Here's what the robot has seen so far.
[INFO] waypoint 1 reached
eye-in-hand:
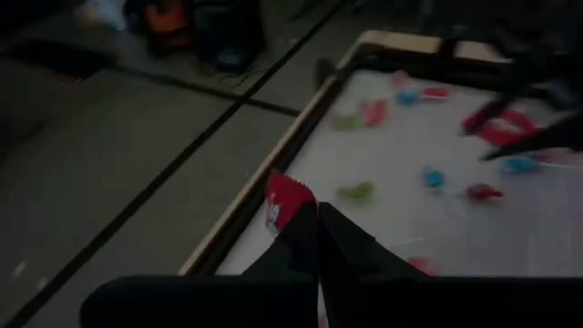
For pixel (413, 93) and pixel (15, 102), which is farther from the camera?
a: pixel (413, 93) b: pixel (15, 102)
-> b
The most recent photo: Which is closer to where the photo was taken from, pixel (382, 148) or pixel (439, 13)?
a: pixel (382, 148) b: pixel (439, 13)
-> a
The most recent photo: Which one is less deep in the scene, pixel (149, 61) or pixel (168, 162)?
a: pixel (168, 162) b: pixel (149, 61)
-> a
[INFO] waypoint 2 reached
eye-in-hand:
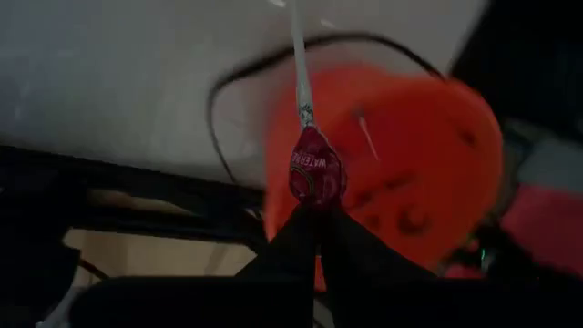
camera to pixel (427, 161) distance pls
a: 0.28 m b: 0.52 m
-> a
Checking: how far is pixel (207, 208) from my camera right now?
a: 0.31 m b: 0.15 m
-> a
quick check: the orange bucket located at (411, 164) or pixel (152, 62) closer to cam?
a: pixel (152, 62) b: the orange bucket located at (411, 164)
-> a
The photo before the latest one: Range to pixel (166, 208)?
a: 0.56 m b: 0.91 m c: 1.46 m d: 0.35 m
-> c
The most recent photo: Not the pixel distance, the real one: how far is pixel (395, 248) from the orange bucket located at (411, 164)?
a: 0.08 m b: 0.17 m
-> a
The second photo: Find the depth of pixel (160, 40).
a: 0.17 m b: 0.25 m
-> b
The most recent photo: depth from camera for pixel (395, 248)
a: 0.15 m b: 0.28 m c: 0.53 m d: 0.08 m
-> b
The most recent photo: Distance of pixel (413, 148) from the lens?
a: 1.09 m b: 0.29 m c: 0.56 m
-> b
